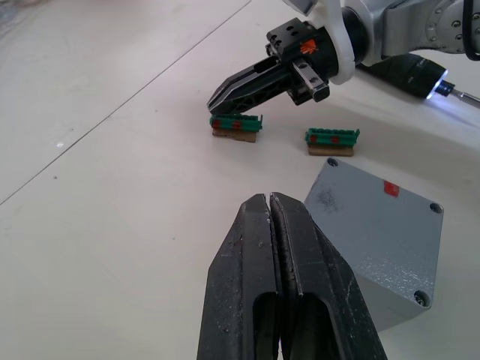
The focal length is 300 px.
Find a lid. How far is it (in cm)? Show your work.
Position in the image: (375, 217)
Edge pixels: (308, 194), (436, 258)
Size in the image = √((436 − 308)² + (258 − 194)²) = 143 px
Real size ≈ 7.6 cm
Distance from the camera = focal length × real size ÷ size in the image = 300 × 7.6 ÷ 143 = 15.9 cm
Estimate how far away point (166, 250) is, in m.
0.20
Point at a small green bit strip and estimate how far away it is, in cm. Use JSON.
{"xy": [237, 126], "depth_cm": 27.2}
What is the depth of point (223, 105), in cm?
26.1
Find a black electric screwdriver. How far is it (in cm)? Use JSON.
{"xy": [416, 71], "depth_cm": 32.5}
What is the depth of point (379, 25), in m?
0.24
